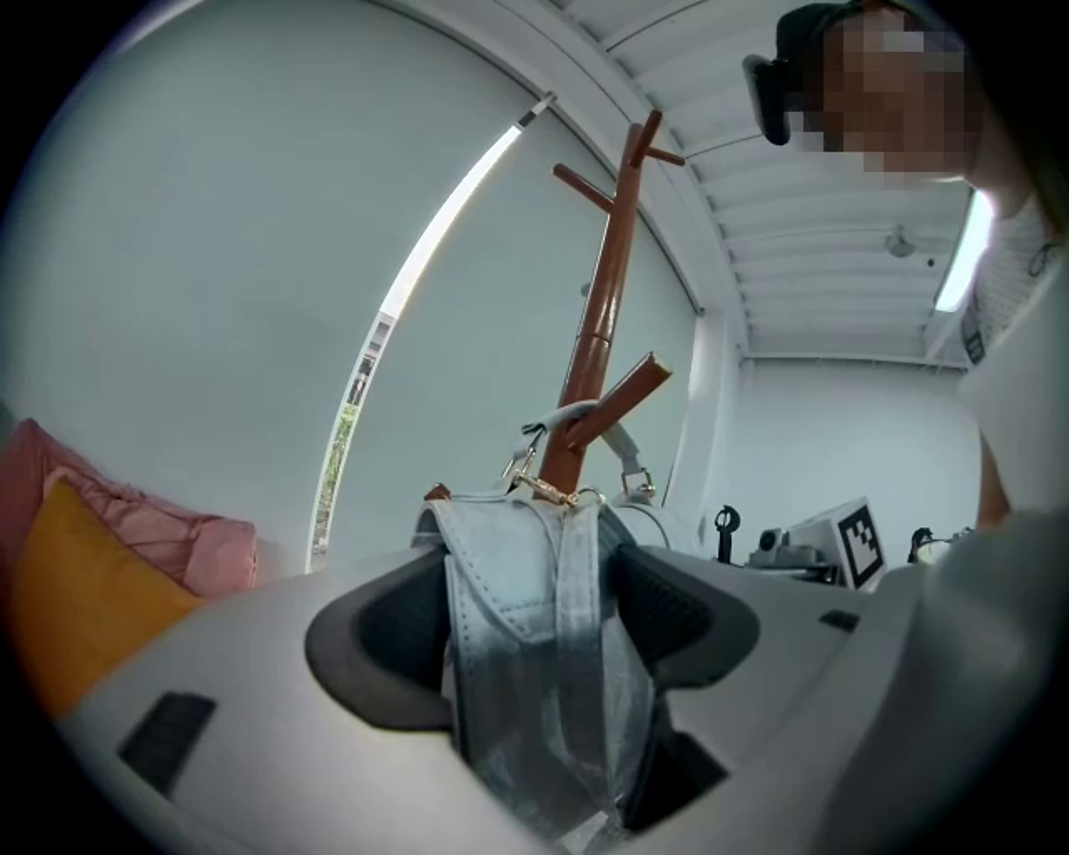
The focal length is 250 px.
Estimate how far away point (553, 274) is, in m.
0.747
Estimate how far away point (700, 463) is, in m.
1.528
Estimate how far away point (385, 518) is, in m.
0.481
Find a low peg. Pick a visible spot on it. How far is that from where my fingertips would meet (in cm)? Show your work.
Where the fingertips would meet: at (555, 541), depth: about 11.0 cm
Low peg: at (613, 396), depth: about 13.0 cm
Forward = object depth - fingertip depth = 13.0 - 11.0 = 2.0 cm
Right of the fingertips: about 3.2 cm
Down from the fingertips: about -6.9 cm
Total distance = sqrt(forward^2 + right^2 + down^2) = sqrt(2.0^2 + 3.2^2 + (-6.9)^2) = 7.9 cm
